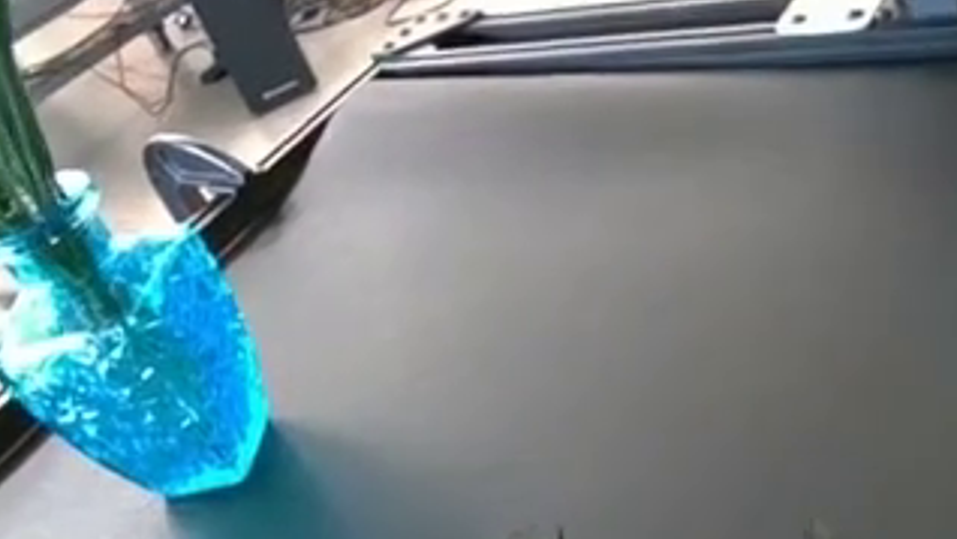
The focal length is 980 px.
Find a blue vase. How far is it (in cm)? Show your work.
Pixel: (121, 347)
Endpoints: (41, 221), (218, 486)
Apparent span = sqrt((218 - 41)^2 + (486 - 221)^2) = 319 px
Actual span: about 11.8 cm
Distance from the camera = focal length * actual span / apparent span = 980 * 11.8 / 319 = 36.3 cm
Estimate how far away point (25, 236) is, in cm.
32.7
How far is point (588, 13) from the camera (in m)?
0.641
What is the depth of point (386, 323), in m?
0.457
